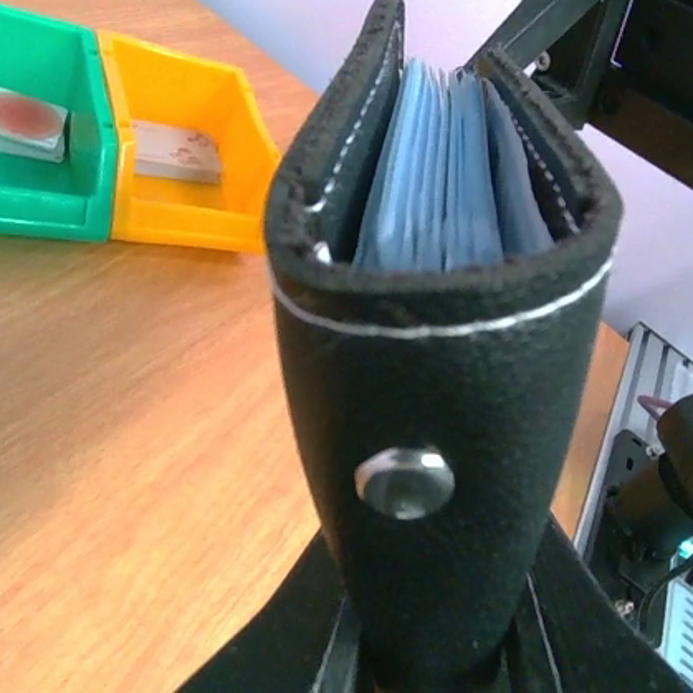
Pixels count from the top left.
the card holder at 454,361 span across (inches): 0.9
